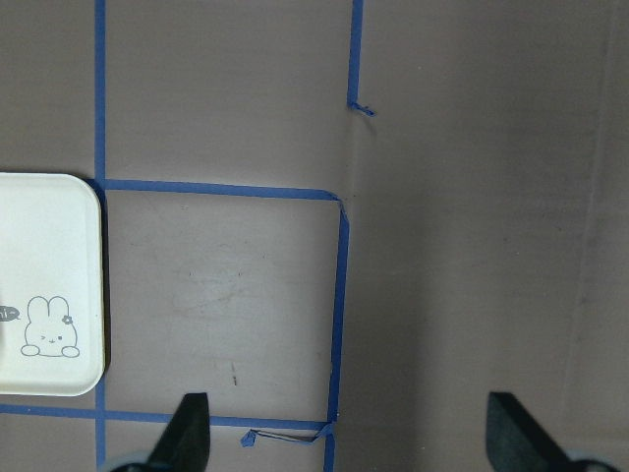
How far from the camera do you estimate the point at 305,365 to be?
0.47 metres

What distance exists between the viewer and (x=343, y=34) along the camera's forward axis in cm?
42.6

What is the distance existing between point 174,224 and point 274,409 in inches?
8.45

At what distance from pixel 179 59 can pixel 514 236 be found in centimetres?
36.5

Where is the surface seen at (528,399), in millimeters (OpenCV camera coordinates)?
(218, 167, 470)

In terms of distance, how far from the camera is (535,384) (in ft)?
1.53

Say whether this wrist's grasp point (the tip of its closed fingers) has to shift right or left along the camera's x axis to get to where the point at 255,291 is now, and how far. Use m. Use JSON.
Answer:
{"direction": "left", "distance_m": 0.074}

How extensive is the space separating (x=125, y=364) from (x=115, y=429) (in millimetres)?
72

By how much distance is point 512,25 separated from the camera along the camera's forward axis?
425mm

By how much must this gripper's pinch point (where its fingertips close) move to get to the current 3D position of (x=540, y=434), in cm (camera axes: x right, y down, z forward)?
(4.6, -0.6, -4.2)

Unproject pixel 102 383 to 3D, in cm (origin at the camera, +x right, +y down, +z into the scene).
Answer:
(-22.0, 14.9, 46.7)

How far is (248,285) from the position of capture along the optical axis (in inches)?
17.93

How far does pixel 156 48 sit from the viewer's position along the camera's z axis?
16.84 inches

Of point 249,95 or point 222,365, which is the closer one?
point 249,95

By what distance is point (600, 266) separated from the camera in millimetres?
453

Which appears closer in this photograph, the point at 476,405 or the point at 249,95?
the point at 249,95

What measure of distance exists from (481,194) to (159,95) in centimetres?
32.3

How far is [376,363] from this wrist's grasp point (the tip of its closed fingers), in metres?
0.32

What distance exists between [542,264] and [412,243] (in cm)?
13.1

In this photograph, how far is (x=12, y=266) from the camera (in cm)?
45.2

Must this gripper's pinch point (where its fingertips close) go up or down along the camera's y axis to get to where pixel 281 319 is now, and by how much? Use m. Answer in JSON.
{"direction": "down", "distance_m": 0.024}

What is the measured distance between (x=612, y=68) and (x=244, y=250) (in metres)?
0.39

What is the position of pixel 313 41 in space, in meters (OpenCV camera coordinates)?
(-0.004, -0.184, 0.427)

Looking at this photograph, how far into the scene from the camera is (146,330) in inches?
18.15
